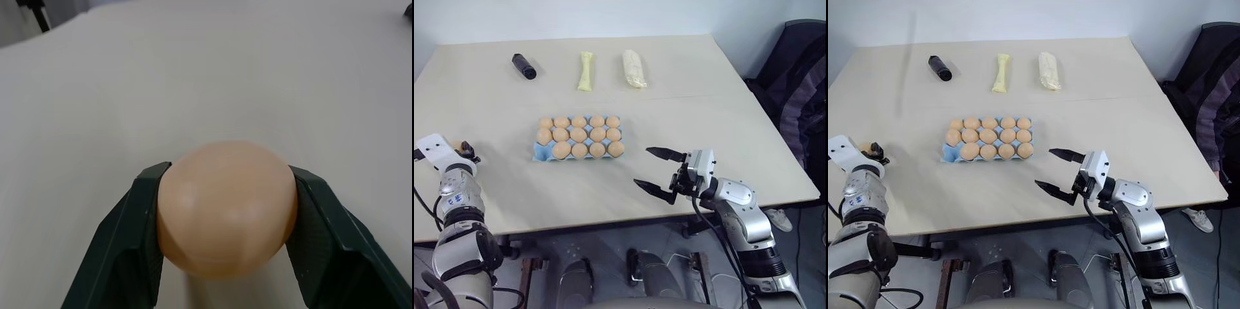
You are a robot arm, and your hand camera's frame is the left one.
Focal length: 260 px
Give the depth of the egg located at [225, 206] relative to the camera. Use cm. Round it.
around 7 centimeters
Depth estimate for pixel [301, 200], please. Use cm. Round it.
around 7 centimeters
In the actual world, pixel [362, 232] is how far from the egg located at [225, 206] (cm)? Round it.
around 3 centimeters
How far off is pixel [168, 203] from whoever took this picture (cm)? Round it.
around 7 centimeters
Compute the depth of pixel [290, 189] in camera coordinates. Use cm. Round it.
around 7 centimeters
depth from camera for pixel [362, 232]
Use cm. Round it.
around 6 centimeters
